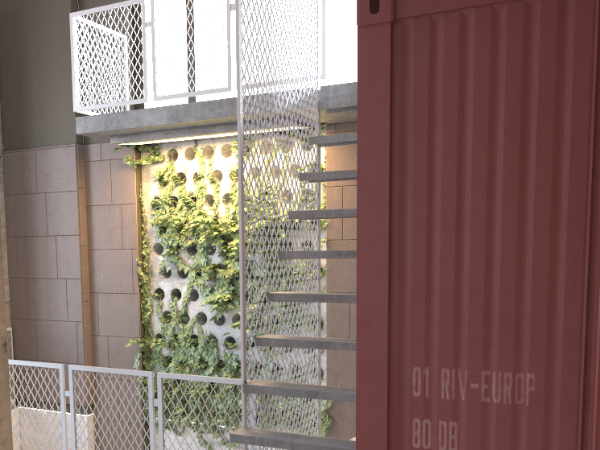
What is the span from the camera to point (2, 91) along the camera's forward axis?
8574mm

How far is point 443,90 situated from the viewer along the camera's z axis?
338 centimetres

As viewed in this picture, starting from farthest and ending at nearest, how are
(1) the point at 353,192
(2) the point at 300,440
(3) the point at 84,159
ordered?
(3) the point at 84,159 → (1) the point at 353,192 → (2) the point at 300,440

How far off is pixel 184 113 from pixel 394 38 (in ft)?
11.3

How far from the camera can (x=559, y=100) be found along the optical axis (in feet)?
10.4

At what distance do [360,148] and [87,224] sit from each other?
541cm

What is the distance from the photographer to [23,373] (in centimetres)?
839

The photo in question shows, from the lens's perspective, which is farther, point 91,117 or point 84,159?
point 84,159

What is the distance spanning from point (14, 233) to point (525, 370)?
6941 mm

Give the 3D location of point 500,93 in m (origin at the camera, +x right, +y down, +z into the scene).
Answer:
(0.87, -0.56, 3.28)

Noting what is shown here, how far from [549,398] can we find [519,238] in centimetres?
72

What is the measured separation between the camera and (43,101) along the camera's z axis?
829cm

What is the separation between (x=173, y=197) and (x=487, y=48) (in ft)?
16.6

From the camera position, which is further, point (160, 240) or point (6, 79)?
point (6, 79)

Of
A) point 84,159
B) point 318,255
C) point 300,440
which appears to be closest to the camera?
point 300,440

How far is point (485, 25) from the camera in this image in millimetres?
3318

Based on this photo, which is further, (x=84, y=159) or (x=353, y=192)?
(x=84, y=159)

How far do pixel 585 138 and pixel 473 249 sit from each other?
643 millimetres

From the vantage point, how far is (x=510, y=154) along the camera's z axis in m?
3.25

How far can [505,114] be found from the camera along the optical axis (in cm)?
327

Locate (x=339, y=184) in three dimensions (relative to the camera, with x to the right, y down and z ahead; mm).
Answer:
(367, -368, 6832)

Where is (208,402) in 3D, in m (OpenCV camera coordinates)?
(-1.01, 1.95, 7.54)

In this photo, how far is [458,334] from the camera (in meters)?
3.32
